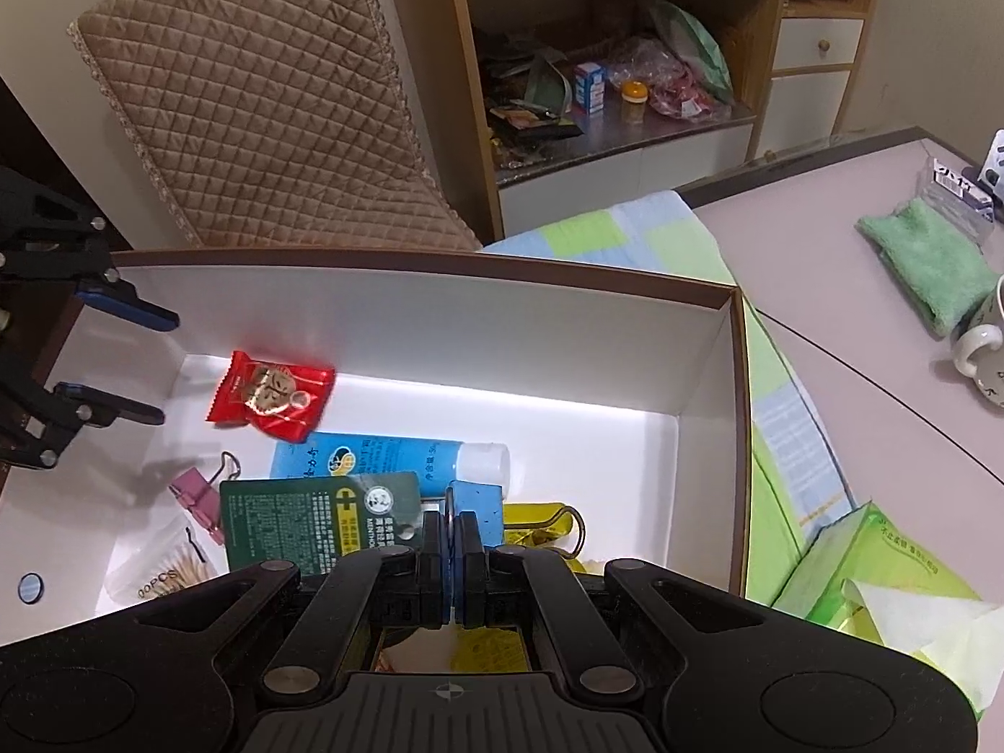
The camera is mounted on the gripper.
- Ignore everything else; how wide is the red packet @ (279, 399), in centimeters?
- 4.3 cm
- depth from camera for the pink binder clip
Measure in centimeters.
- 28.0 cm
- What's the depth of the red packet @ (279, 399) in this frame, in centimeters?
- 31.5 cm
